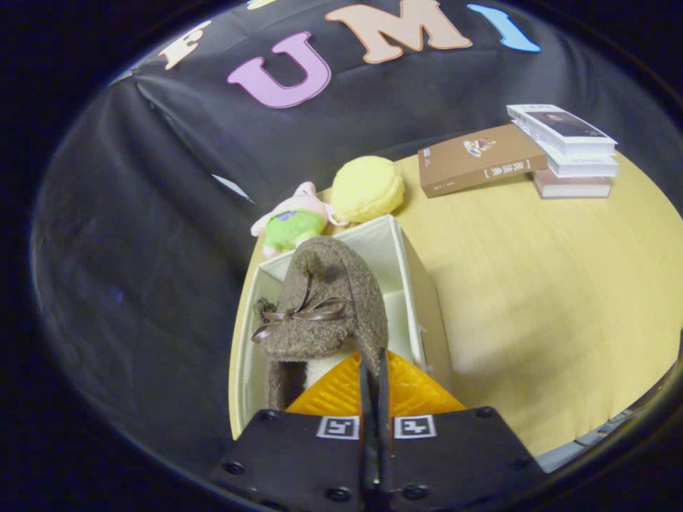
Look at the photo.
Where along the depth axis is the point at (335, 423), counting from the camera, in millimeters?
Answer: 64mm
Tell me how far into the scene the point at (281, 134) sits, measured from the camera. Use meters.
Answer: 0.677m
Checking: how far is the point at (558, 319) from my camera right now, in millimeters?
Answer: 197mm
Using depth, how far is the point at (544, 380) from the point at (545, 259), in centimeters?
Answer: 20.3cm
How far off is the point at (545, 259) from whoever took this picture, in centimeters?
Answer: 24.8cm
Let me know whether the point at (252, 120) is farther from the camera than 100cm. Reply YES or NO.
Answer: NO
